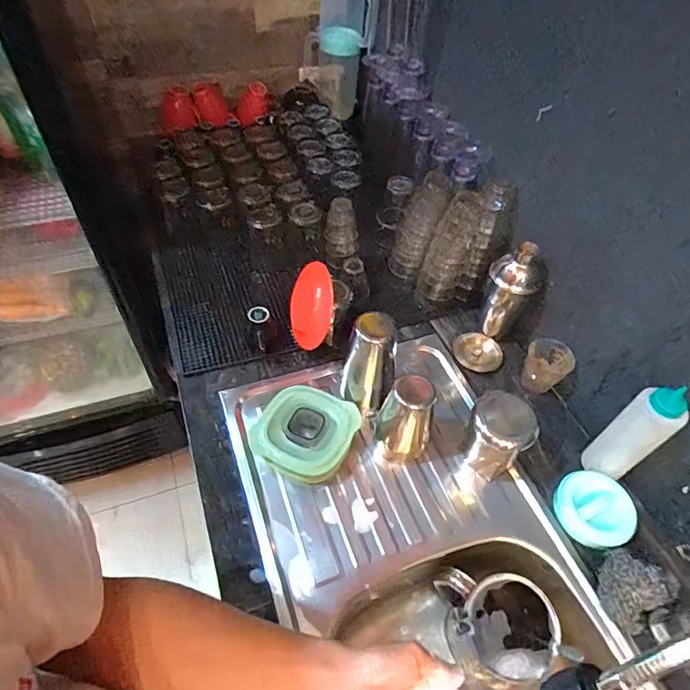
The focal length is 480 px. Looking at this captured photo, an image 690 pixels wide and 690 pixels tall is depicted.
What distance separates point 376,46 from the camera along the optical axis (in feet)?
3.513

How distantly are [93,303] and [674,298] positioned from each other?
3.800 feet

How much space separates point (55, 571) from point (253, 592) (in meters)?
0.320

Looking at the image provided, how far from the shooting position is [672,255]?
0.605m

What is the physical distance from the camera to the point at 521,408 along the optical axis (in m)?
0.646

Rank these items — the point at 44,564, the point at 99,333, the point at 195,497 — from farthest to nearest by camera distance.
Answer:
the point at 195,497 → the point at 99,333 → the point at 44,564

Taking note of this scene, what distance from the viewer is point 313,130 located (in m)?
1.095

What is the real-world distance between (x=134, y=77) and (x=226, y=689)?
127.3cm

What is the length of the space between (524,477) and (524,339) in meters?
0.245

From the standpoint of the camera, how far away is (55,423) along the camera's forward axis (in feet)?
4.349

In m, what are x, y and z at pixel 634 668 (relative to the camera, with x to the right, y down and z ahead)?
(0.214, 0.239, 0.352)

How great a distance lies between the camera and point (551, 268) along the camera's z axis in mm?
786

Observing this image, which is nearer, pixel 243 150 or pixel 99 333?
pixel 243 150

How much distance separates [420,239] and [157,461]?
119.2 centimetres

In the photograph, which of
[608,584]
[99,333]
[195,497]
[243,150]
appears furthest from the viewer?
[195,497]

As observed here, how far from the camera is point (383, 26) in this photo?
1022 millimetres

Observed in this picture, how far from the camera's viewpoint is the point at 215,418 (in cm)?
74.0

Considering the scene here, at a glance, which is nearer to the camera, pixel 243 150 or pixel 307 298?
pixel 307 298

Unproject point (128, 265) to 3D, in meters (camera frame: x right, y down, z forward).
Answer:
(-0.520, -0.190, 1.144)

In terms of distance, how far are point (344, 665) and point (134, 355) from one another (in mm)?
1076

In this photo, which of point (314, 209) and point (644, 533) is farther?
point (314, 209)

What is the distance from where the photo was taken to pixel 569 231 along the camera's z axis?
29.68 inches

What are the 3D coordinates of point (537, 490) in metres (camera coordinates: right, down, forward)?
(0.286, 0.216, 0.707)
